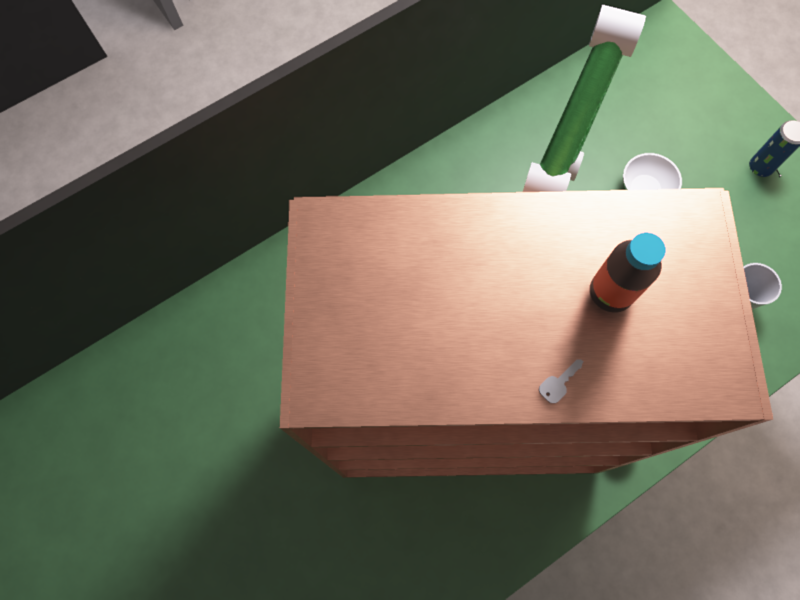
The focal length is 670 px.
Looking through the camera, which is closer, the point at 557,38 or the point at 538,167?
the point at 538,167

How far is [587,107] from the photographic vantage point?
36.94 inches

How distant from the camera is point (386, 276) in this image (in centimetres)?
67.5

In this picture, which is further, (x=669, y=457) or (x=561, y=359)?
(x=669, y=457)

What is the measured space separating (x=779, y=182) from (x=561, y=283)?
3.247 ft

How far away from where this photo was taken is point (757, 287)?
4.191ft

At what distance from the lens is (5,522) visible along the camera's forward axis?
3.925 feet

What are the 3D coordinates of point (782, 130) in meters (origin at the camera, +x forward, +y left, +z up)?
(1.283, -0.738, 0.327)

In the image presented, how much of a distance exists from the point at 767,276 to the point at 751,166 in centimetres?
28.5

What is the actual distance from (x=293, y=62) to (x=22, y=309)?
592 millimetres

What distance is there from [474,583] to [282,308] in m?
0.620

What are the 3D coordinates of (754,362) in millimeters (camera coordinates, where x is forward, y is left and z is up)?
(639, -341, -60)

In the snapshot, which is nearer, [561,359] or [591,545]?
[561,359]

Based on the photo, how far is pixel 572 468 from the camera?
3.947ft

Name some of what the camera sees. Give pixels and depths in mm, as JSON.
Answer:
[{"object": "bowl", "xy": [651, 173], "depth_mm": 1397}, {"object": "key", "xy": [558, 383], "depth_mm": 633}]

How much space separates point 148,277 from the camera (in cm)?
122.5

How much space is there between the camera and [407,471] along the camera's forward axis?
3.957 ft

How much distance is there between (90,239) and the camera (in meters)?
1.038
